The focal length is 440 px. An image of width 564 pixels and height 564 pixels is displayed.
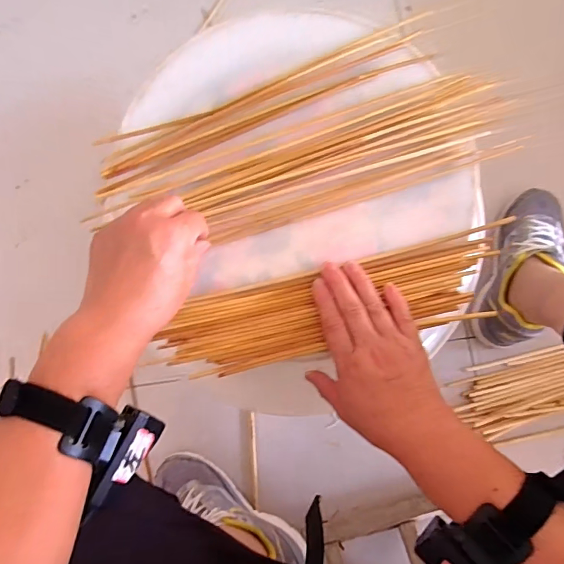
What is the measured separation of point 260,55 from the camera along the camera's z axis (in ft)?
1.42

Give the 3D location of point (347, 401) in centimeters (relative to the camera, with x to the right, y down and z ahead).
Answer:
(5.4, 10.0, 36.3)

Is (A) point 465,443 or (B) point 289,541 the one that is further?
(B) point 289,541

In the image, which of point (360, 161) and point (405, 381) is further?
point (360, 161)

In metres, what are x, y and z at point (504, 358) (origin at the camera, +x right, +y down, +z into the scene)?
(0.341, 0.119, 0.675)

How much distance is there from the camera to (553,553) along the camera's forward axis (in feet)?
0.89

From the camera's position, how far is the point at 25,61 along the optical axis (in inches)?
33.23

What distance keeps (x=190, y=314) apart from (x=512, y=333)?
476 millimetres

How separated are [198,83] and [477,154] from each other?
0.27 m

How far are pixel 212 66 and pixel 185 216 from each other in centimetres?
18.1

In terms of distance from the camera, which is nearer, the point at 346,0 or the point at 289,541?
the point at 289,541

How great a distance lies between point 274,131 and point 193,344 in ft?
0.72

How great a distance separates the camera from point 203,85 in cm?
42.6

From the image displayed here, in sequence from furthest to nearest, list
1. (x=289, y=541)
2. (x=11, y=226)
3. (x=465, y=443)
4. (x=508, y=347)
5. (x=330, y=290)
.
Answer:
1. (x=11, y=226)
2. (x=508, y=347)
3. (x=289, y=541)
4. (x=330, y=290)
5. (x=465, y=443)

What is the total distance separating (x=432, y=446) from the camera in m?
0.33

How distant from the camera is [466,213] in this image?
0.41 meters

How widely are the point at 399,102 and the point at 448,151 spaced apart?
6.6 cm

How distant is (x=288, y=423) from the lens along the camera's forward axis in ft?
2.22

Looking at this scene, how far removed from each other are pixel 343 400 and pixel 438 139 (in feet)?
0.84

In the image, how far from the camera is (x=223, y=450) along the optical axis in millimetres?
664

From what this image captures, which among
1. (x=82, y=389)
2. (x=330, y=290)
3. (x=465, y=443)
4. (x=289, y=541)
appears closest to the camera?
(x=82, y=389)

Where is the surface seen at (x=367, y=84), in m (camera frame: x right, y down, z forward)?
(0.081, -0.188, 0.424)

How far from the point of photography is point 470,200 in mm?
405
